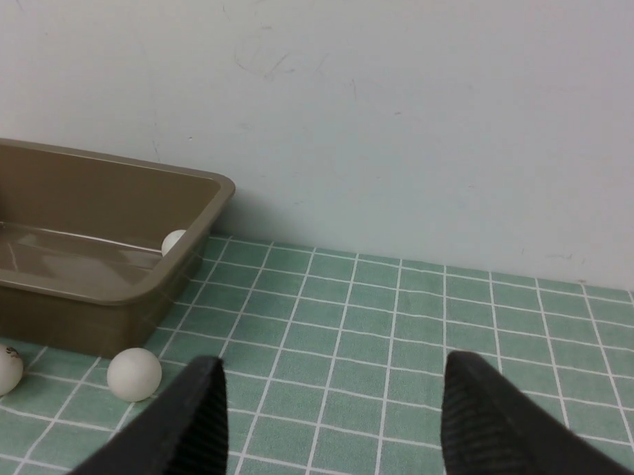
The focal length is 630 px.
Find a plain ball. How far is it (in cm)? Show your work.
Position in the image: (135, 366)
Edge pixels: (122, 399), (146, 350)
Size in pixels = √((146 - 122)² + (399 - 350)²) = 55 px
True size ≈ 4.0 cm
Distance from the camera = focal length × true size / size in pixels = 630 × 4.0 / 55 = 45.8 cm
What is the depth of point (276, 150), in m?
0.653
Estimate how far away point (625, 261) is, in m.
0.651
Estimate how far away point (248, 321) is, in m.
0.584
